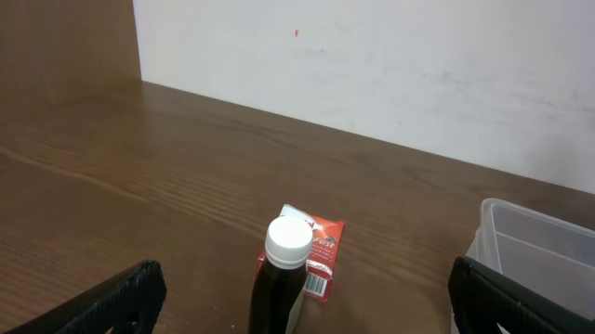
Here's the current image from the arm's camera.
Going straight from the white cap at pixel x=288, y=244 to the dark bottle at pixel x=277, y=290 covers 3.6 cm.
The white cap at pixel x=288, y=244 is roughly 2.8 cm across.
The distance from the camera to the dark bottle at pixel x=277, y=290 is 19.6 cm.
